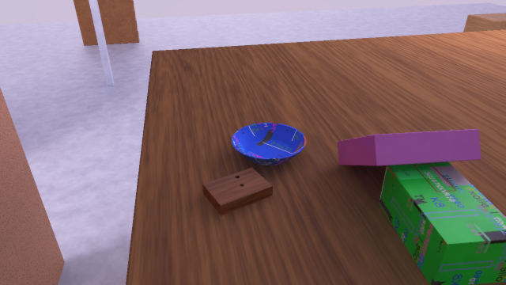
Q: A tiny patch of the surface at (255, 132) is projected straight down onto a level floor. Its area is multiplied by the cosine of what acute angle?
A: About 49 degrees.
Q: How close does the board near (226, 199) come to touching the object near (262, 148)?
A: About 1.1cm.
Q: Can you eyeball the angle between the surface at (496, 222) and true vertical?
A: About 90 degrees.
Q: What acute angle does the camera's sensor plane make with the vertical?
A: About 30 degrees.
